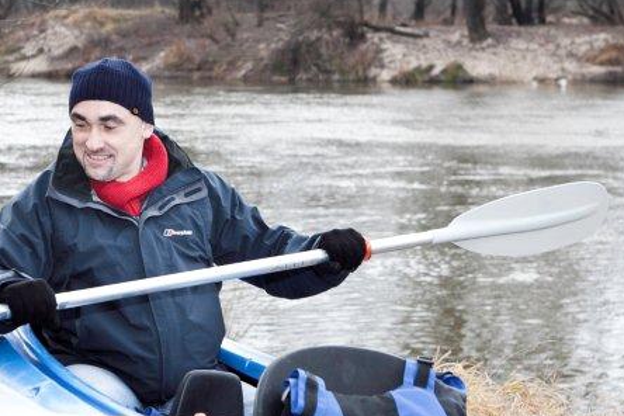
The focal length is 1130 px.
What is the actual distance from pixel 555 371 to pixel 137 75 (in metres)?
2.97

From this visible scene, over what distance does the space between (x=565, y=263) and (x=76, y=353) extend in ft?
15.9

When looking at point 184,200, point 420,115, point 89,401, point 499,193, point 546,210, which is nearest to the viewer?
point 89,401

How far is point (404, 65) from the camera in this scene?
20.1 meters

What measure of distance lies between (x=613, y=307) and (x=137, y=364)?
13.2 feet

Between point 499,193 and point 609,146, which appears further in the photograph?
point 609,146

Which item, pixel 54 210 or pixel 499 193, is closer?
pixel 54 210

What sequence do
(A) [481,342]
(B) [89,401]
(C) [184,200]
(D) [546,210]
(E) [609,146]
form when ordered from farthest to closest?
1. (E) [609,146]
2. (A) [481,342]
3. (D) [546,210]
4. (C) [184,200]
5. (B) [89,401]

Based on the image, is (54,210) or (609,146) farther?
(609,146)

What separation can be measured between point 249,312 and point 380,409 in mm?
3449

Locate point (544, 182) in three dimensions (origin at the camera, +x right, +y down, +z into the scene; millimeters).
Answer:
(1924, -210, 9527)

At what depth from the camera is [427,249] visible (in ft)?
26.3

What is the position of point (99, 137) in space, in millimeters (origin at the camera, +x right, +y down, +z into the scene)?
(-553, -184, 2934)

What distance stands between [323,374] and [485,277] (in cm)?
444

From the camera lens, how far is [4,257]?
2856 millimetres

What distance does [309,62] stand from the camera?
20.1 metres

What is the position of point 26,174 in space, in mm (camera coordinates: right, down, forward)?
(-2426, -280, 9536)

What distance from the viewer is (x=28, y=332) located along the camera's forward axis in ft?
10.2

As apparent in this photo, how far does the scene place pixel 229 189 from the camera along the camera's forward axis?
3382 millimetres

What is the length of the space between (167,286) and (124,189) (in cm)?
30

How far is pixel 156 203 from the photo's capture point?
3059 mm

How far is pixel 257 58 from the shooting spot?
66.7 ft

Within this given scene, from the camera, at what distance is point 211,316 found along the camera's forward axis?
120 inches
